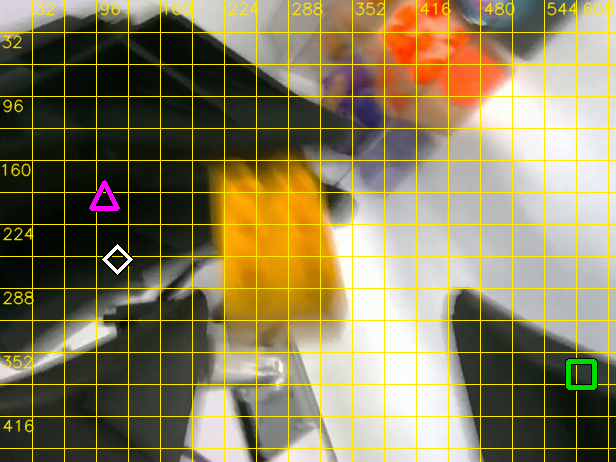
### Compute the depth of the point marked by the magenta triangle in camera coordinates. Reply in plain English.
From where the picture was taken, the point marked by the magenta triangle is about 0.162 m away.

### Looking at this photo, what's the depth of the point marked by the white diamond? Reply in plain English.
In this image, the depth of the point marked by the white diamond is roughly 0.152 m.

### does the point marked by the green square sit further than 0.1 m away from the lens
Nope.

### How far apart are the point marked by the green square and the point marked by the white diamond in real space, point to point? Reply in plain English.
The vector from the point marked by the green square to the point marked by the white diamond has a length of 0.131 m.

